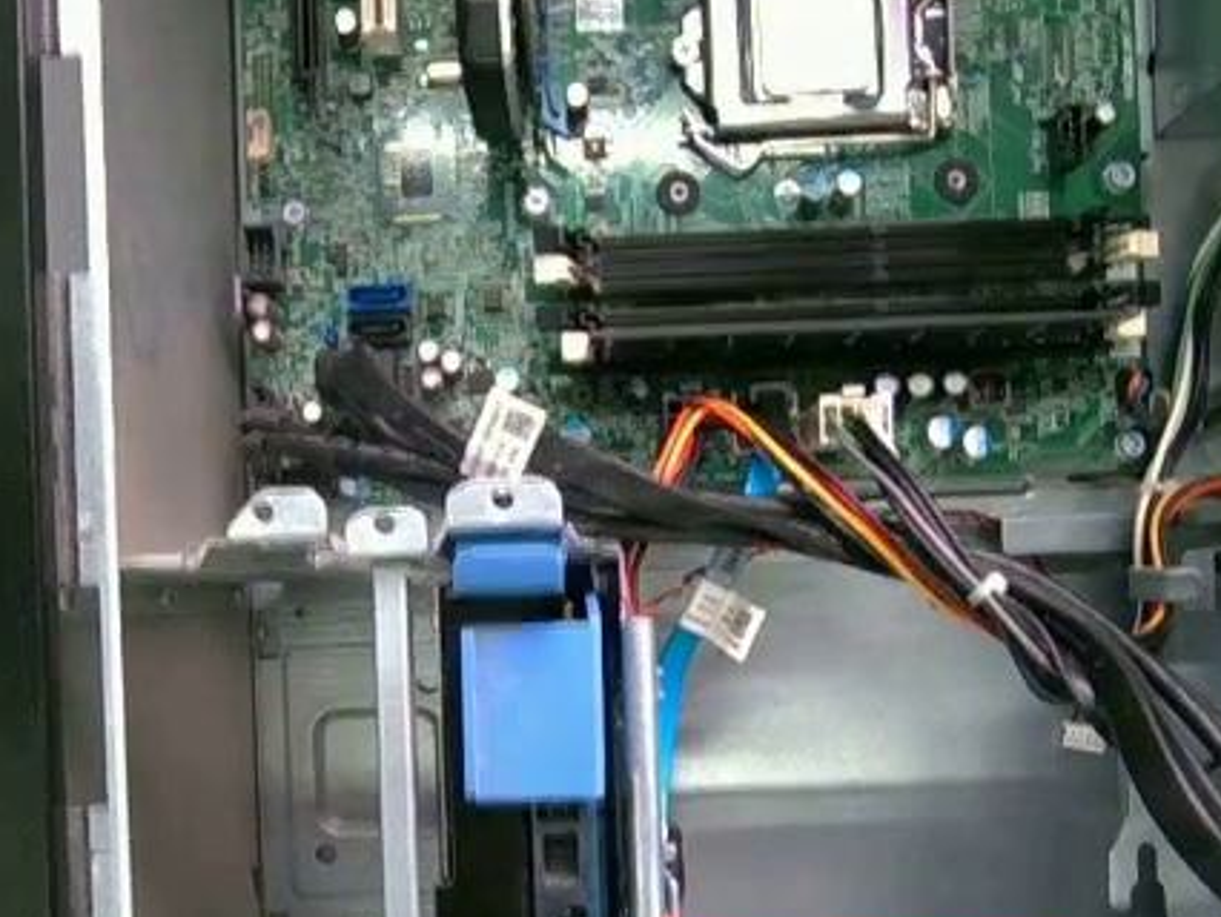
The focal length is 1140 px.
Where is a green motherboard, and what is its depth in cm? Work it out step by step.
Position in the image: (371, 179)
Endpoints: (245, 191), (1142, 191)
Span in the image = 1142 − 245 = 897 px
Actual span ≈ 24.4 cm
Distance from the camera = focal length × actual span / span in the image = 1140 × 24.4 / 897 = 31.0 cm
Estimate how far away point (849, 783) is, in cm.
32.4
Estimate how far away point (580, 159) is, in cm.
30.9
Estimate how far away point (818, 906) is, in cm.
32.4
